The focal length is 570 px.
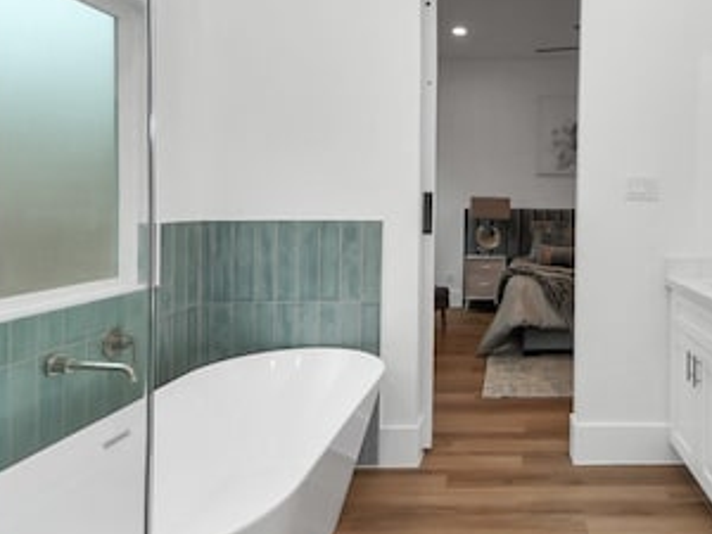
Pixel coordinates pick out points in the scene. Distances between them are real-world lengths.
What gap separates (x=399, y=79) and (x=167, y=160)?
100 cm

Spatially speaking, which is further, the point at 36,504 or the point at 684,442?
the point at 684,442

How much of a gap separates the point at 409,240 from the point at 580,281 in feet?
2.62

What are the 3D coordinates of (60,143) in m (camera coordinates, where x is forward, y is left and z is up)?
(0.97, 0.41, 0.19)

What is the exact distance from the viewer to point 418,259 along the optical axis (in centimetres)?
259

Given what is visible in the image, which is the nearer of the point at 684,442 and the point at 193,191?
the point at 684,442

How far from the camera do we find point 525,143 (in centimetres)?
609

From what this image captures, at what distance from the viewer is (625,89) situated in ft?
7.35

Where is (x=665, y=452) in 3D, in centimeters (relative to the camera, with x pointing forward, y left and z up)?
(236, -139, -83)

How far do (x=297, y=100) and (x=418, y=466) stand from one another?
171 centimetres

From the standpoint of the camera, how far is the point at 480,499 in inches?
90.2

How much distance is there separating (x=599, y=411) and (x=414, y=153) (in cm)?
143

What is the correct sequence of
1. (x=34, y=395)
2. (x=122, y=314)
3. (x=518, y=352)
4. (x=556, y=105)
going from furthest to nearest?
(x=556, y=105) → (x=518, y=352) → (x=122, y=314) → (x=34, y=395)

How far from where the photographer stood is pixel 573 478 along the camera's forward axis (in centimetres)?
235

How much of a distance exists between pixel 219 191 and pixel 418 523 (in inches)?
64.5

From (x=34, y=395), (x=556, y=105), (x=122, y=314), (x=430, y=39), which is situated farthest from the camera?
(x=556, y=105)

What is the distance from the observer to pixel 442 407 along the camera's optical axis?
3.25 meters

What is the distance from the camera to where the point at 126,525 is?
1119 millimetres

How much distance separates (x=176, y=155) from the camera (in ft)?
8.55

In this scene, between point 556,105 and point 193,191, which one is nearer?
point 193,191

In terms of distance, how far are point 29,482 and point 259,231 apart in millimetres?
1847

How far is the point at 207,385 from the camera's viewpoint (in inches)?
99.9

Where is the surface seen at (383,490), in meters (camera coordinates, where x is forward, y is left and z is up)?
(2.49, -0.16, -0.90)
